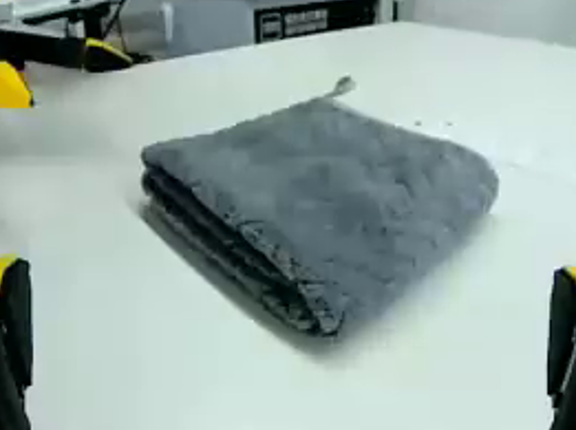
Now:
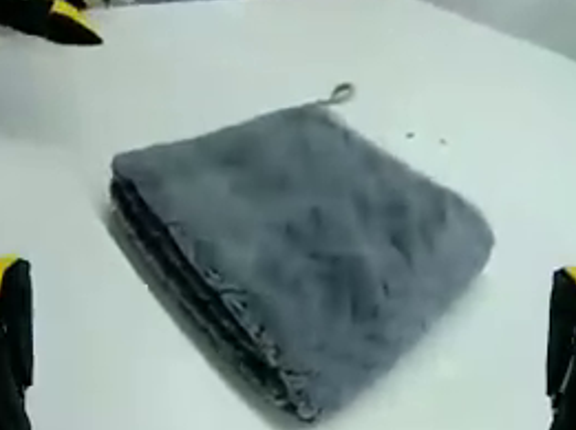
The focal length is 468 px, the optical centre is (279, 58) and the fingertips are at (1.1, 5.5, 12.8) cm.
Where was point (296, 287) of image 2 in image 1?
[310, 218]
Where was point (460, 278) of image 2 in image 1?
[466, 209]
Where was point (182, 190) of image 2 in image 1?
[202, 159]
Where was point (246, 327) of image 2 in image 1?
[263, 250]
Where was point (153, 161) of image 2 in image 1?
[176, 145]
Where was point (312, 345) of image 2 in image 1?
[326, 257]
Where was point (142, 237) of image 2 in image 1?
[171, 208]
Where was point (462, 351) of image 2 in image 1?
[475, 275]
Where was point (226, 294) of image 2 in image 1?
[244, 226]
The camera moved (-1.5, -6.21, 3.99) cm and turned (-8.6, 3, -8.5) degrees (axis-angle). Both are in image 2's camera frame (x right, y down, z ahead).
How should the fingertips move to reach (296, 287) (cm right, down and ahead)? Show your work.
Match in image 1: (310, 218)
Lens distortion: too large to triangulate
Estimated depth ≈ 20.8 cm
Right of the camera ≈ 0.8 cm
Down from the camera ≈ 11.1 cm
Offset = (right, down, depth) − fingertips = (0.8, 11.1, 20.8) − (1.1, 5.5, 12.8) = (-0.3, 5.6, 8.0) cm
Between the fingers? no
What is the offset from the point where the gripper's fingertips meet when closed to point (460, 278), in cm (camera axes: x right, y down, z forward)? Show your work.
Match in image 1: (466, 209)
Lens distortion: too large to triangulate
Estimated depth ≈ 23.1 cm
Right of the camera ≈ 10.3 cm
Down from the camera ≈ 12.5 cm
Offset = (right, down, depth) − fingertips = (10.3, 12.5, 23.1) − (1.1, 5.5, 12.8) = (9.2, 7.0, 10.3) cm
Between the fingers? no
